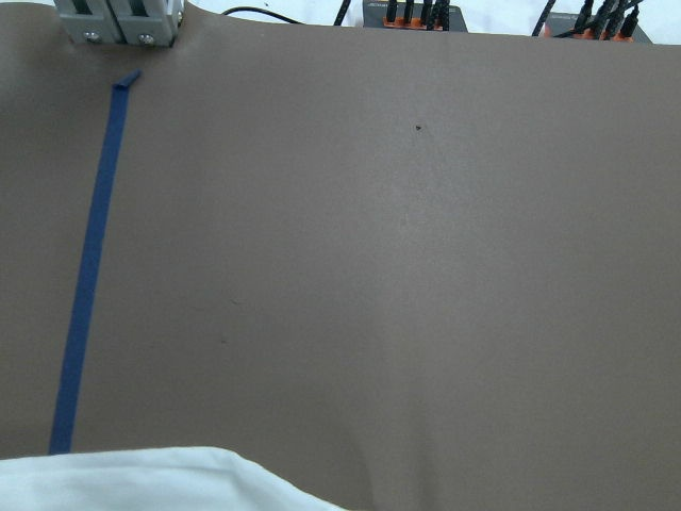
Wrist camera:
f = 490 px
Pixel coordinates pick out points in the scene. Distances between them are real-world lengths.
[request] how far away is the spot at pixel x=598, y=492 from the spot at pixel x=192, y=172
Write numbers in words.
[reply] Twenty-eight centimetres.
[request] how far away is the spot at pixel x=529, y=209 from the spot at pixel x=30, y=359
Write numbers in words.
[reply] Twenty-nine centimetres.
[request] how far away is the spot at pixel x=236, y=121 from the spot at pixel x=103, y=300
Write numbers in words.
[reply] Thirteen centimetres.
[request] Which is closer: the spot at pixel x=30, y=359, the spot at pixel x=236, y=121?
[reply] The spot at pixel x=30, y=359.
